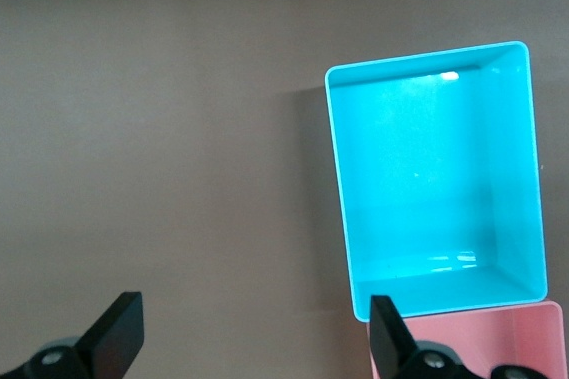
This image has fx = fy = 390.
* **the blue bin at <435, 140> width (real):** 25.0 cm.
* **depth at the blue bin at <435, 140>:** 56.1 cm.
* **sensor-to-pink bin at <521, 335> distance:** 56.9 cm.
